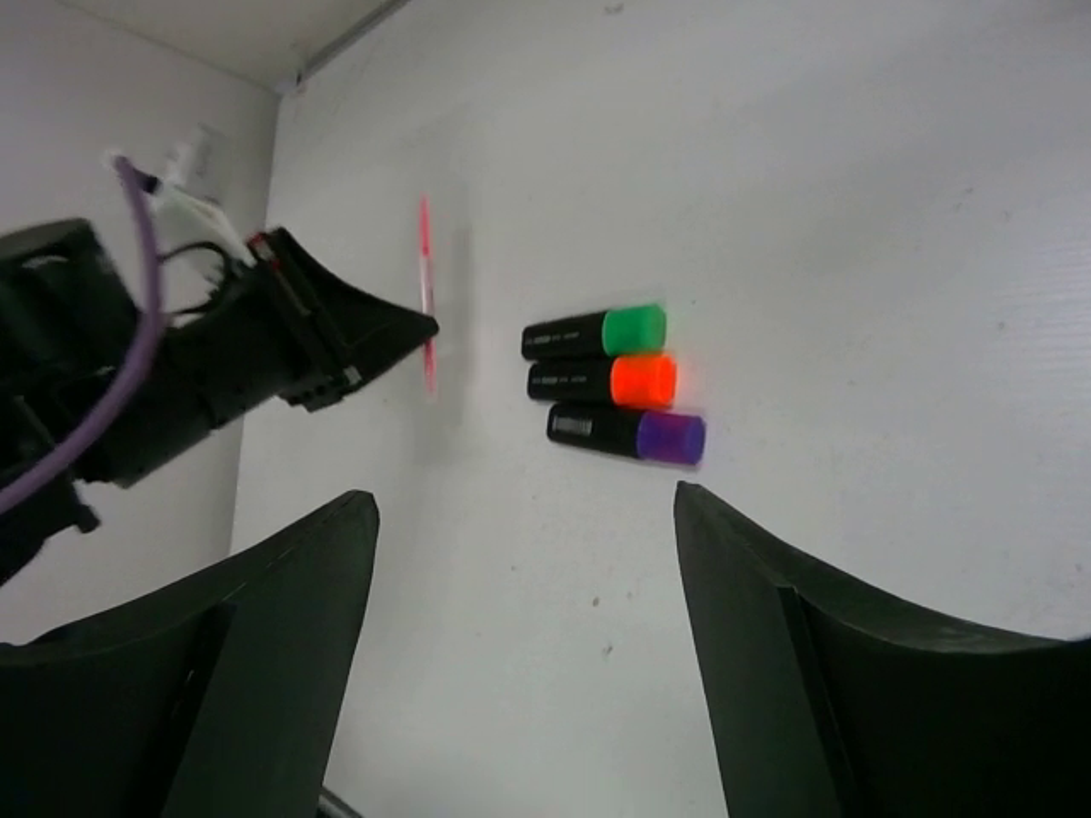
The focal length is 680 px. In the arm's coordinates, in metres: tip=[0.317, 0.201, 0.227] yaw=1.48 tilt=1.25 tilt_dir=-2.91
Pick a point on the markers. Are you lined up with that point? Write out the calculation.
Markers: at (614, 379)
Spot straight below the gripper: (866, 535)
Offset right in the image ≈ -0.115 m
Offset up in the image ≈ 0.091 m
Image right, in the arm's axes = (cos(yaw), sin(yaw)) = (cos(1.48), sin(1.48)) = (0.091, 0.996)
Image up, in the arm's axes = (-sin(yaw), cos(yaw)) = (-0.996, 0.091)
Move = offset right × image right + offset up × image up = -0.115 × (0.091, 0.996) + 0.091 × (-0.996, 0.091) = (-0.101, -0.106) m
New position = tip + move = (0.317, 0.201) + (-0.101, -0.106) = (0.216, 0.095) m
Length of the move = √((-0.101)² + (-0.106)²) = 0.146 m
Lined up (within 0.02 m)? 0.146 ≥ 0.02, so no
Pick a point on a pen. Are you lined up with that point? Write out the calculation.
Pen: at (427, 271)
Spot straight below the gripper: (866, 535)
Offset right in the image ≈ -0.299 m
Offset up in the image ≈ 0.221 m
Image right, in the arm's axes = (cos(yaw), sin(yaw)) = (cos(1.48), sin(1.48)) = (0.091, 0.996)
Image up, in the arm's axes = (-sin(yaw), cos(yaw)) = (-0.996, 0.091)
Move = offset right × image right + offset up × image up = -0.299 × (0.091, 0.996) + 0.221 × (-0.996, 0.091) = (-0.247, -0.278) m
New position = tip + move = (0.317, 0.201) + (-0.247, -0.278) = (0.070, -0.077) m
Length of the move = √((-0.247)² + (-0.278)²) = 0.372 m
Lined up (within 0.02 m)? 0.372 ≥ 0.02, so no
